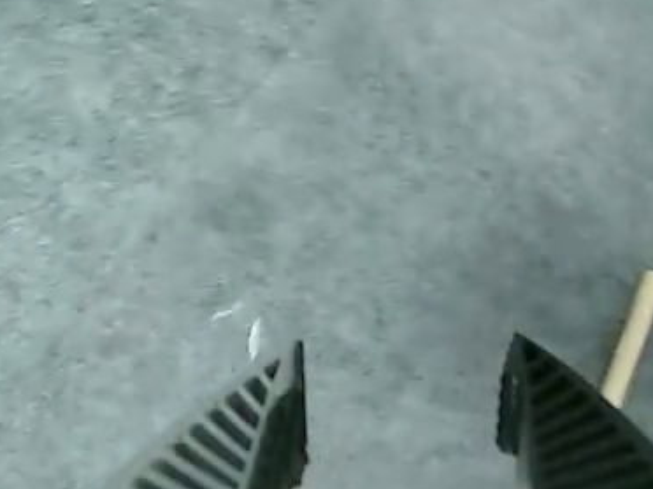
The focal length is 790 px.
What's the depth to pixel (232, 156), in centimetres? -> about 21.3 cm
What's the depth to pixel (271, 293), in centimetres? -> about 21.3 cm
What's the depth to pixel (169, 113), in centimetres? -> about 21.3 cm
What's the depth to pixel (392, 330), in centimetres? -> about 21.4 cm
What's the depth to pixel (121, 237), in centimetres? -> about 21.3 cm
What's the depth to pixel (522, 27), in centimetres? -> about 21.2 cm
